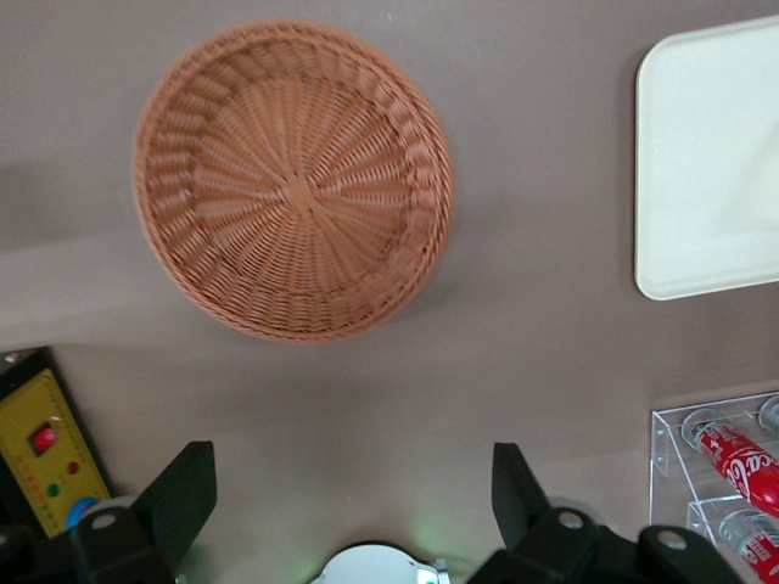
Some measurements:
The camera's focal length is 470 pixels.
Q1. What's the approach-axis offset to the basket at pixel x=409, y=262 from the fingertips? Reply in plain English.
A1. Ignoring sideways offset, the basket at pixel x=409, y=262 is ahead of the fingertips along the gripper's axis by 0.32 m.

